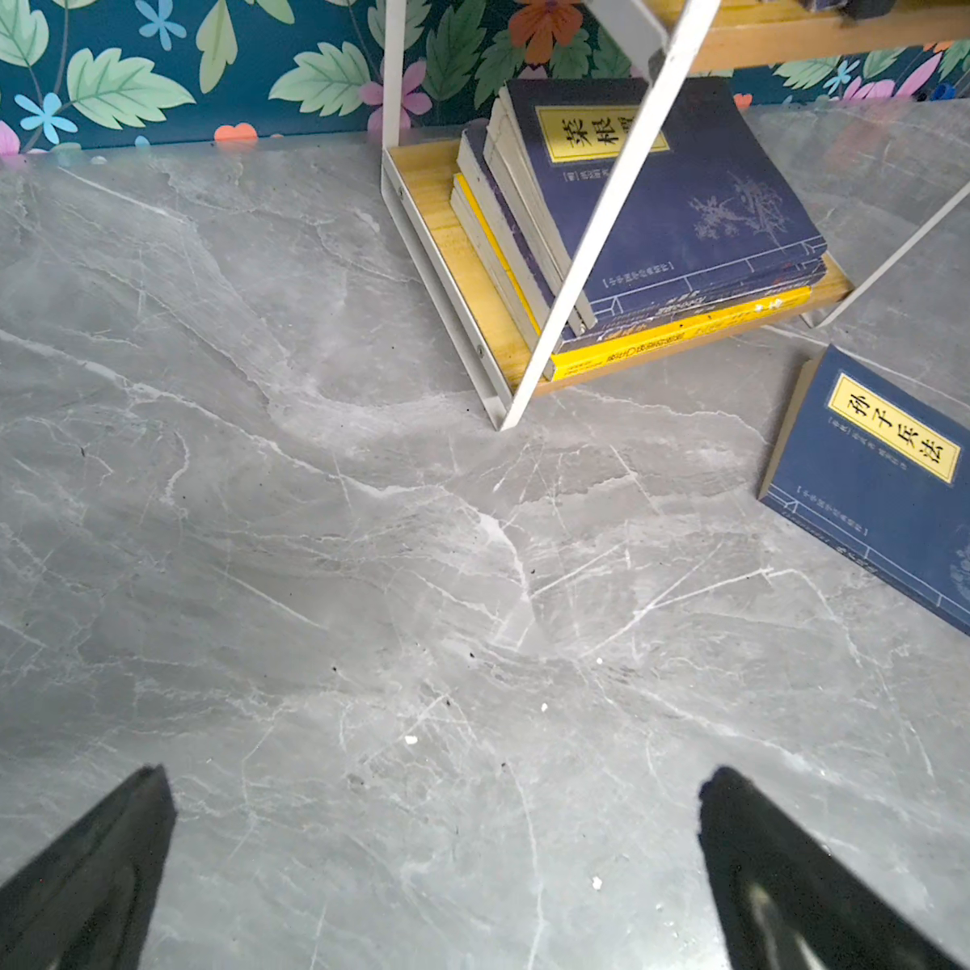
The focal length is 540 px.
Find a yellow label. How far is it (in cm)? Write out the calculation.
Location: (855, 402)
Edge pixels: (833, 389), (955, 466)
Size in the image = sqrt((955 - 833)^2 + (466 - 389)^2) = 144 px
True size: about 9.6 cm
Depth = focal length * true size / size in the image = 540 * 9.6 / 144 = 36.0 cm
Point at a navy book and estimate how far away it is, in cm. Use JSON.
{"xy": [715, 224], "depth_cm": 31.9}
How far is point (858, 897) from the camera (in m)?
0.064
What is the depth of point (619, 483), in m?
0.340
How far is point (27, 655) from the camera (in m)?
0.252
